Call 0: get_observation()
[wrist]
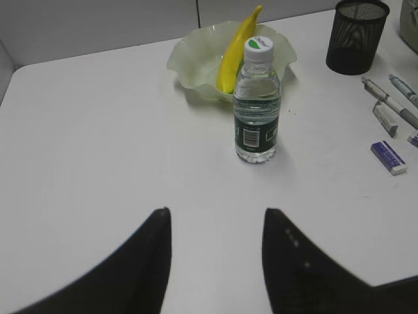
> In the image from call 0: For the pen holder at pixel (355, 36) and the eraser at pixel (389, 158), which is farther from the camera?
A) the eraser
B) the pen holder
B
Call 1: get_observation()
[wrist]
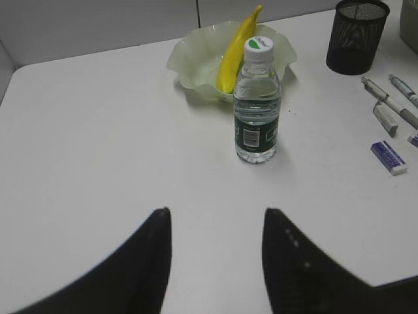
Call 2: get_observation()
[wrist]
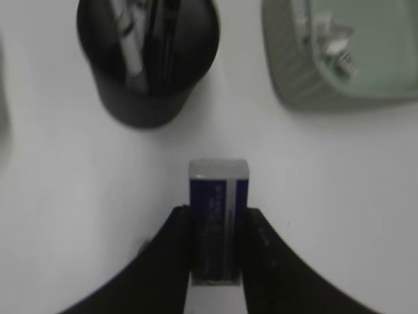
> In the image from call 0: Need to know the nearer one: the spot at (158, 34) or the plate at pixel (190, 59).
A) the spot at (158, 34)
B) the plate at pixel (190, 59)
B
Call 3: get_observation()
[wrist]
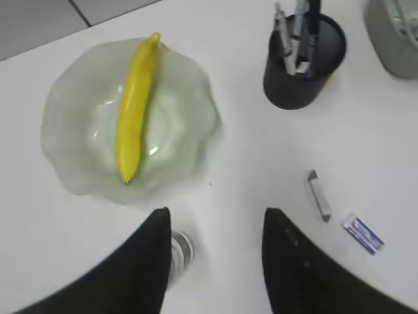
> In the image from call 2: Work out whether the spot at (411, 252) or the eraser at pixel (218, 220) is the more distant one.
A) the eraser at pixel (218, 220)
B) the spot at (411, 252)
B
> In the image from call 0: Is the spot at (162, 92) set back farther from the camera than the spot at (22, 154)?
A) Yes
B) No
A
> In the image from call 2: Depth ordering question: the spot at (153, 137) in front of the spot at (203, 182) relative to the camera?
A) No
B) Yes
A
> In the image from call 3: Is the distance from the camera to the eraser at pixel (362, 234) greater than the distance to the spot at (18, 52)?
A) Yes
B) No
B
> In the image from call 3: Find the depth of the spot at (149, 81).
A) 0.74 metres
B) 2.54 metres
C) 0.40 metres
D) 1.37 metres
C
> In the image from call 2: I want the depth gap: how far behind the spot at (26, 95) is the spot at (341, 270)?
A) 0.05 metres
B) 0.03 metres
A
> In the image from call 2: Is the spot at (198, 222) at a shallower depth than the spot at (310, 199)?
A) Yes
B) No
A
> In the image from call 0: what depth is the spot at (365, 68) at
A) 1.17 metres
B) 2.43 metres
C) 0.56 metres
C
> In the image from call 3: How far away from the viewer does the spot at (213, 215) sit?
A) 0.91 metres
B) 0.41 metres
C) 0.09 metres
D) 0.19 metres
B
